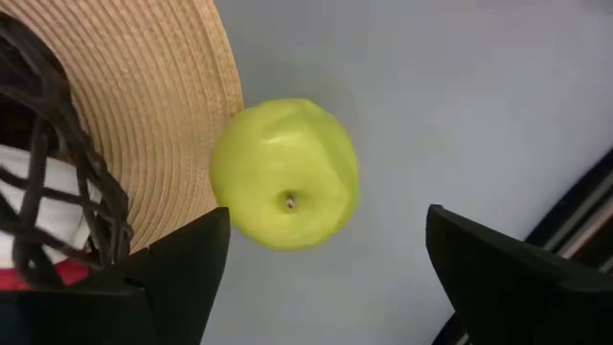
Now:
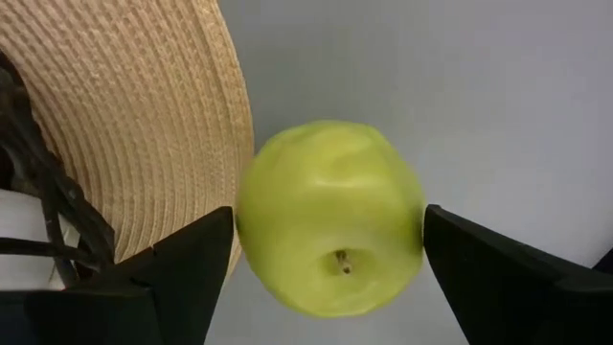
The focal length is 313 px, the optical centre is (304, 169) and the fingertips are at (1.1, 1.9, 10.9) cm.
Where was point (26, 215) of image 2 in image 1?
[65, 177]
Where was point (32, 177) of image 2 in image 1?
[69, 149]
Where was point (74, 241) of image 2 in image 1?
[97, 199]
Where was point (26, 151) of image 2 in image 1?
[68, 131]
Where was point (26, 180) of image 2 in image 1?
[66, 152]
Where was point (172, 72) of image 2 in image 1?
[184, 69]
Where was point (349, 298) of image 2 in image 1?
[300, 231]
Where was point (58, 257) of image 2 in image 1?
[86, 208]
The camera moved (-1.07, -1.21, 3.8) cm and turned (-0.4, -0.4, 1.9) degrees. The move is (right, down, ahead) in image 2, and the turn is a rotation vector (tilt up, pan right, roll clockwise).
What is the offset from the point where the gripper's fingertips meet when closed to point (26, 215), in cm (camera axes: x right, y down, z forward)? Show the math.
Same point in image 1: (65, 177)
Lens distortion: small
Without the rotation = (65, 177) rotated by (0.4, 0.4, -1.9) degrees = (69, 183)
Disparity in x = 69 − 26 = 43 px
Pixels from centre = 69 − 304 = -235 px
Depth = (focal length × move right − pixels from centre × move ahead) ÷ disparity = (313 × (-1.07) − (-235) × 3.8) ÷ 43 = (-334.91 − (-893)) ÷ 43 = 558.09 ÷ 43 = 13.0 cm
Right of the camera ≈ -11.7 cm
Down from the camera ≈ 1.9 cm
From the fingertips = (right, down, depth) − fingertips = (-11.7, 1.9, 13.0) − (1.1, 1.9, 10.9) = (-12.8, 0.0, 2.1) cm
Between the fingers? no
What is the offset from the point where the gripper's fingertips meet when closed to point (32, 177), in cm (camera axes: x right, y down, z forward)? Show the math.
Same point in image 1: (69, 149)
Lens distortion: small
Without the rotation = (69, 149) rotated by (0.4, 0.4, -1.9) degrees = (72, 155)
Disparity in x = 72 − 32 = 40 px
Pixels from centre = 72 − 304 = -232 px
Depth = (focal length × move right − pixels from centre × move ahead) ÷ disparity = (313 × (-1.07) − (-232) × 3.8) ÷ 40 = (-334.91 − (-881.6)) ÷ 40 = 546.69 ÷ 40 = 13.7 cm
Right of the camera ≈ -12.1 cm
Down from the camera ≈ 0.4 cm
From the fingertips = (right, down, depth) − fingertips = (-12.1, 0.4, 13.7) − (1.1, 1.9, 10.9) = (-13.2, -1.5, 2.8) cm
Between the fingers? no
